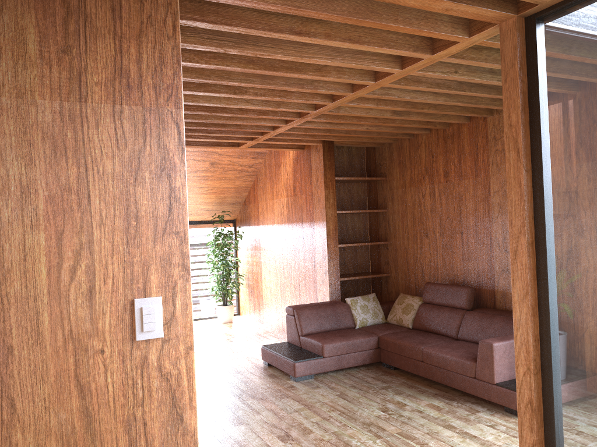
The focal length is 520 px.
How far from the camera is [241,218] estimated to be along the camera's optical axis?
8.14 metres

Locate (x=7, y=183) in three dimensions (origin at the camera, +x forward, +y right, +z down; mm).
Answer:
(1413, -819, -119)

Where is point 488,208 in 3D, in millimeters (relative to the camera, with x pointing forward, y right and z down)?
(4727, 1658, -169)

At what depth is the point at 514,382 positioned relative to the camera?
372cm

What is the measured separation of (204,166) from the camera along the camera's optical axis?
22.9ft

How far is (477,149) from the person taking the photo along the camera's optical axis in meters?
4.82

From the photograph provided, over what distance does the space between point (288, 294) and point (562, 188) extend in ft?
15.4

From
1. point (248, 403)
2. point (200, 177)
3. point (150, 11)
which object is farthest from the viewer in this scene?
point (200, 177)

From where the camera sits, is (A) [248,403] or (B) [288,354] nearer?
(A) [248,403]

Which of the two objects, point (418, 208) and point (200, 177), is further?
point (200, 177)

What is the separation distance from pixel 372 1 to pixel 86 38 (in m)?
1.36

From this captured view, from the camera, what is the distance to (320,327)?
5.17m

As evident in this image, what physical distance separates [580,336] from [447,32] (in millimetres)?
1560

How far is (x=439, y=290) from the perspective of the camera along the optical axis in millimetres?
5014

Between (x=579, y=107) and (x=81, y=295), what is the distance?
2074 millimetres

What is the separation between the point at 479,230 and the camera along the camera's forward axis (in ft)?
15.9

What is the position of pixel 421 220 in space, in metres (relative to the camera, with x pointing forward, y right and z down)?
(5.57, 1.23, -0.06)

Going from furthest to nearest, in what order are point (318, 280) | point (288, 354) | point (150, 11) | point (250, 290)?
point (250, 290)
point (318, 280)
point (288, 354)
point (150, 11)

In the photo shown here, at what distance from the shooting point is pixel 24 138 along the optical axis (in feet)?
4.71

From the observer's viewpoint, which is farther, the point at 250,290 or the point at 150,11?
the point at 250,290

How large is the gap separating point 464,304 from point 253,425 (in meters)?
2.22

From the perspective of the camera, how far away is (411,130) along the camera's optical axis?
5276 mm

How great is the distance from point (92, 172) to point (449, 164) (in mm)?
4202
